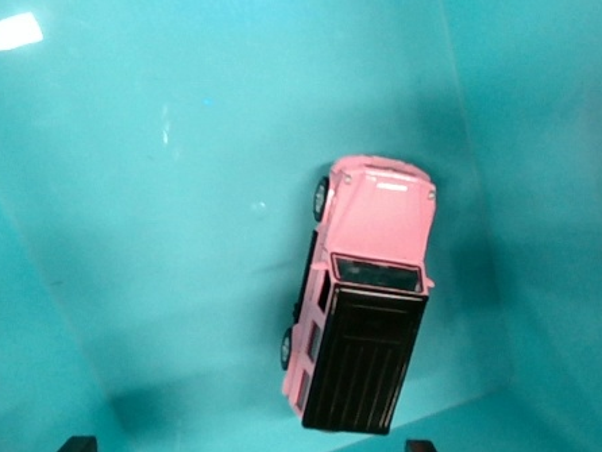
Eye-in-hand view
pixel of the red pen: No red pen visible
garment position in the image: Can't see any garment
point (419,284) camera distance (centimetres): 23
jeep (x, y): (362,297)
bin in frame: Yes
